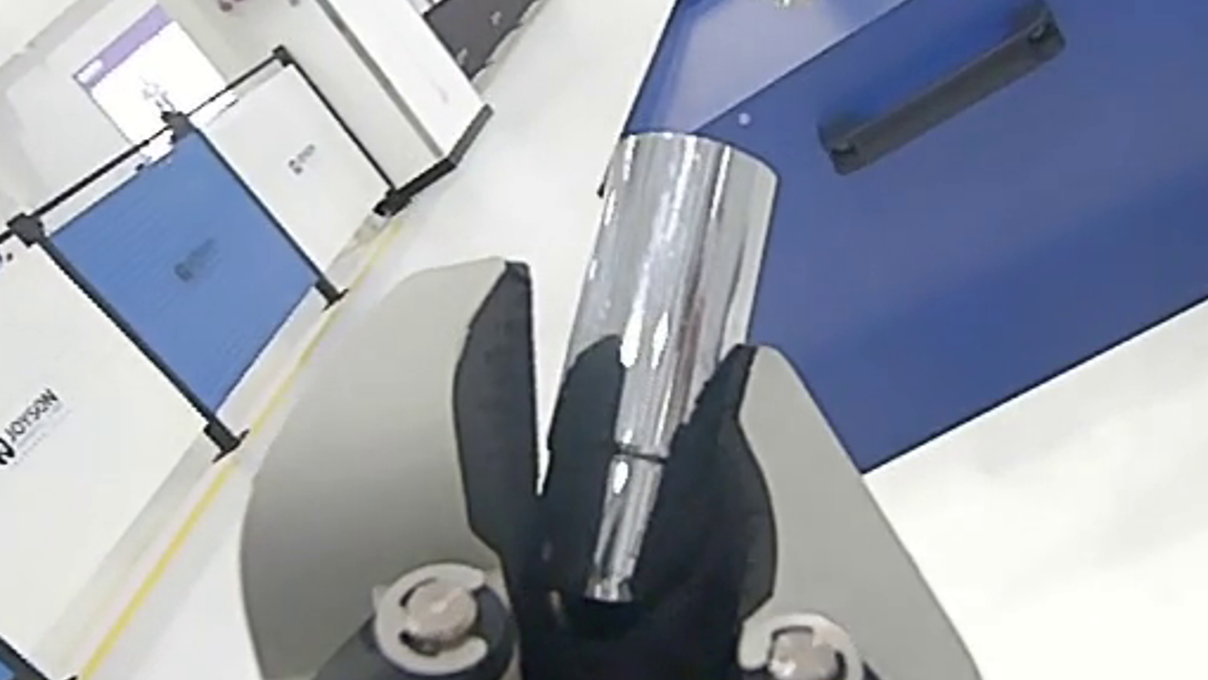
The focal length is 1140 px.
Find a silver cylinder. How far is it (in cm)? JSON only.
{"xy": [671, 278], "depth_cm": 12.0}
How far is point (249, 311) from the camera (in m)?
5.326
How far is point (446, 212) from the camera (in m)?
5.931
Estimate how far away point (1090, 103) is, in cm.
62.7
